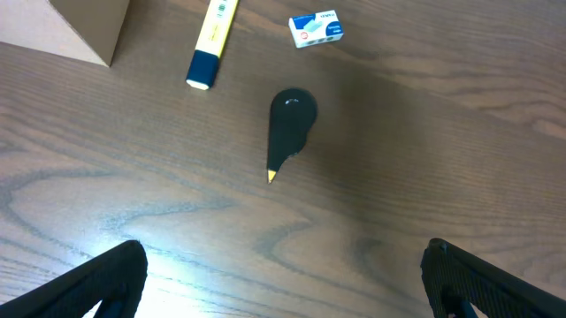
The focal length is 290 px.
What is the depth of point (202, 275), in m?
0.267
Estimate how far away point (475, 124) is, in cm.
34.6
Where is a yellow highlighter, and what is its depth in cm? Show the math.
Location: (218, 18)
Endpoints: (198, 38), (223, 46)
Span in pixels = √((223 − 198)² + (46 − 38)²) = 26 px
Real span ≈ 2.6 cm
Distance = focal length × real span ÷ span in pixels = 290 × 2.6 ÷ 26 = 29.0 cm
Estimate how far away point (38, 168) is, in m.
0.254
